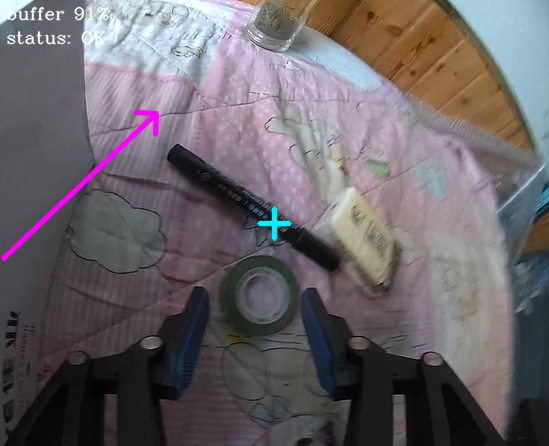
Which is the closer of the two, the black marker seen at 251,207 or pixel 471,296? the black marker seen at 251,207
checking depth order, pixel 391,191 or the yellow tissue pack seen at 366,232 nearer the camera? the yellow tissue pack seen at 366,232
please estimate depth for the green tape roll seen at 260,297 6.0 inches
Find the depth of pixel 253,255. 6.4 inches
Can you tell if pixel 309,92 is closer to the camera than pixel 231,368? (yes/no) no
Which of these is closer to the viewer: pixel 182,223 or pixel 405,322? pixel 182,223
